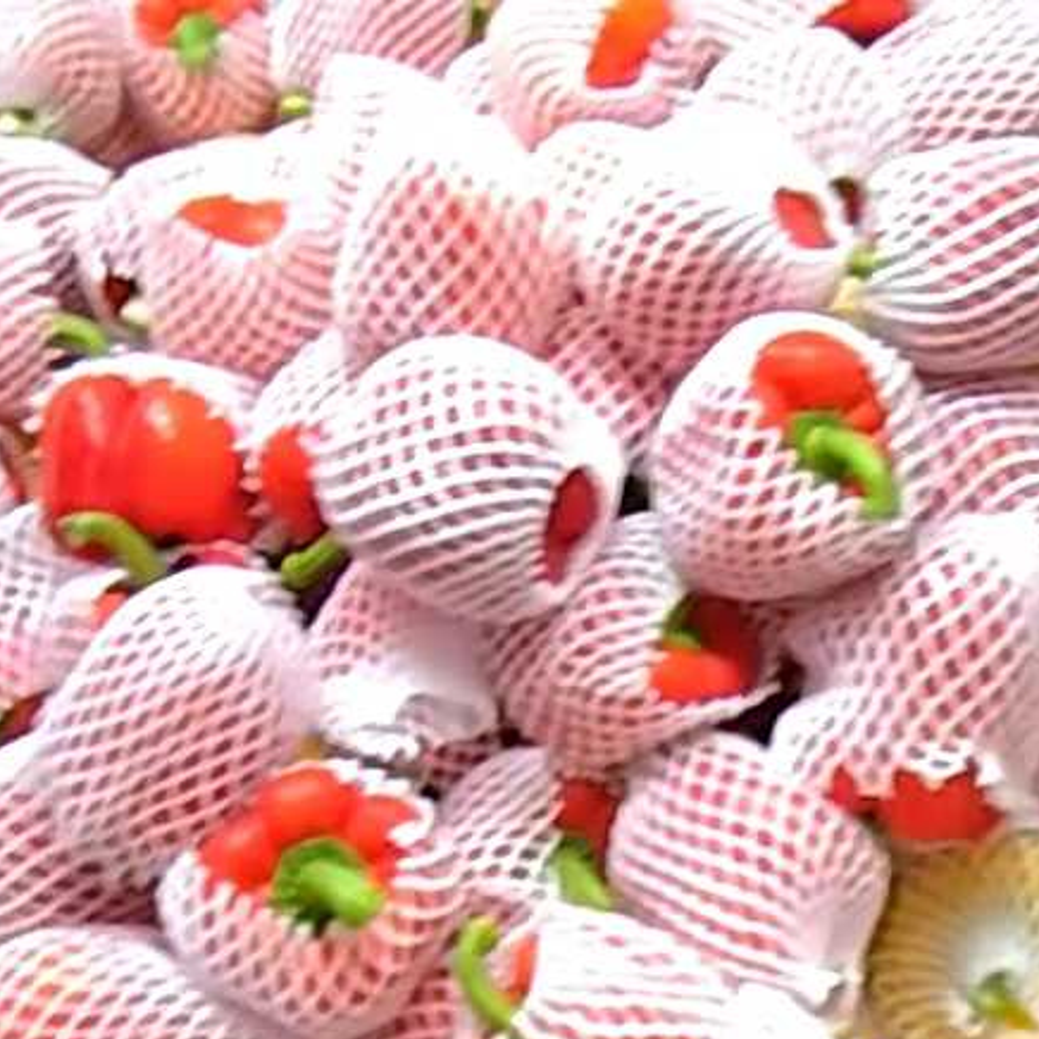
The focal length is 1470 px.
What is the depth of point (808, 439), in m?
0.495
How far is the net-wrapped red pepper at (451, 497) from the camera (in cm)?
54.6
